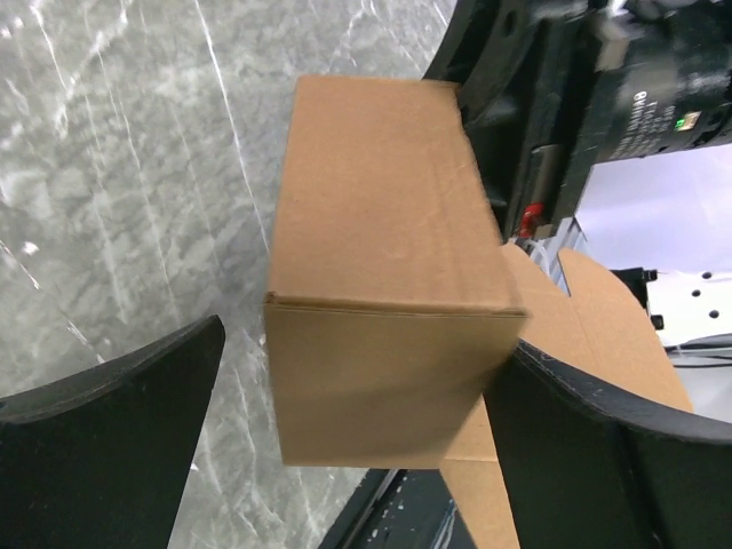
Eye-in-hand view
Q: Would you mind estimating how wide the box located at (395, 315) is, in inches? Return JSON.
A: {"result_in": 2.2}
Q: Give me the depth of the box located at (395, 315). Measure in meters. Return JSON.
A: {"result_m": 0.101}
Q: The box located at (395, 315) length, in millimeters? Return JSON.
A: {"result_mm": 144}
